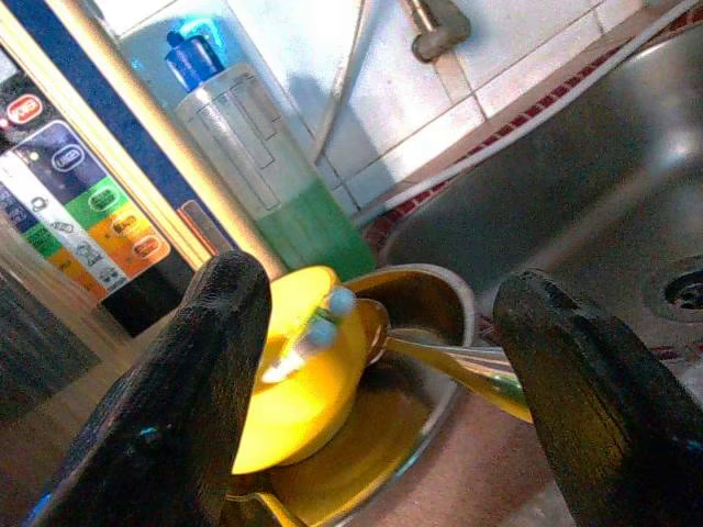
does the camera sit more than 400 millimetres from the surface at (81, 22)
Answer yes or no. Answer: No.
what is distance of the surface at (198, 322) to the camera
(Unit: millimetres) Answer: 71 millimetres.
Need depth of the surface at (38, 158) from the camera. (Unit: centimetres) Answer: 25.8 centimetres.
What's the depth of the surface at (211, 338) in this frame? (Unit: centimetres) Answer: 6.9 centimetres.
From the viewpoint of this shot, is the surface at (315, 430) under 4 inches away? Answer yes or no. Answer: No.
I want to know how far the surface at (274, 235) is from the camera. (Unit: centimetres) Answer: 30.8 centimetres.
